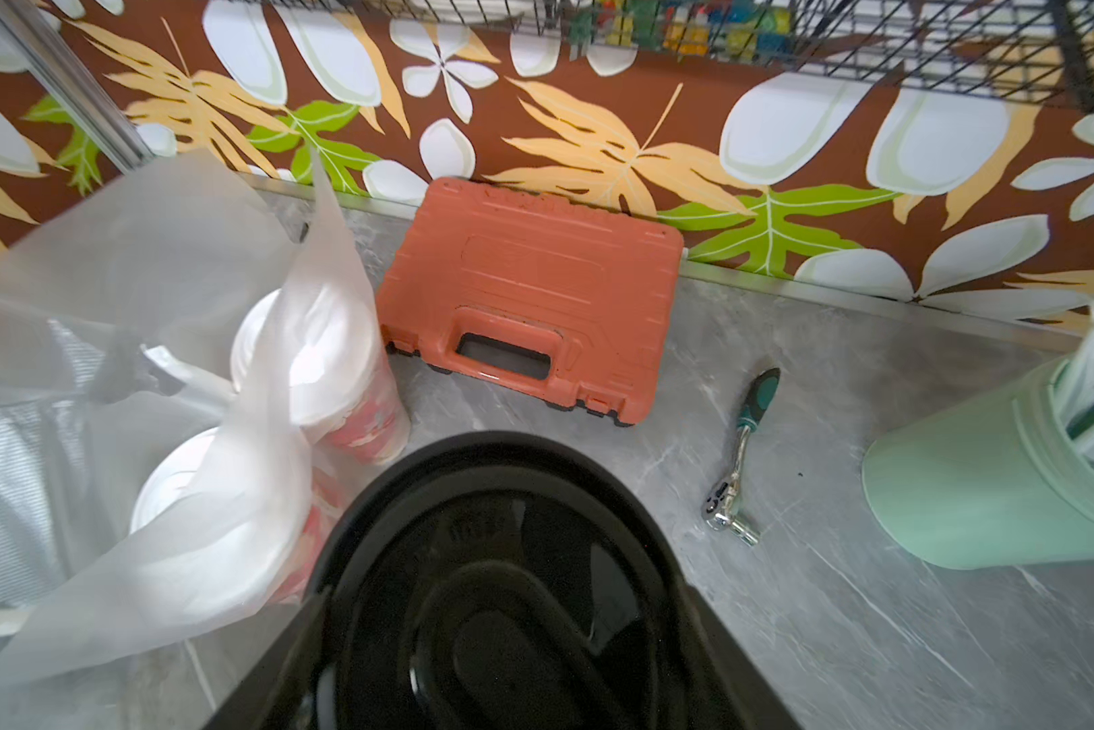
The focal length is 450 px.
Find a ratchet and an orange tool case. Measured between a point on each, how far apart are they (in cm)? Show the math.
Ratchet: at (739, 457), depth ≈ 38.3 cm
Orange tool case: at (528, 295), depth ≈ 41.6 cm
Difference in the image plane ≈ 21.9 cm
Depth difference = 41.6 − 38.3 = 3.3 cm
Total distance = √(difference in the image plane² + depth difference²) = √(21.9² + 3.3²) = 22.1 cm
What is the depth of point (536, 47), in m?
0.372
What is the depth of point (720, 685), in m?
0.071
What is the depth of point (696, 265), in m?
0.499
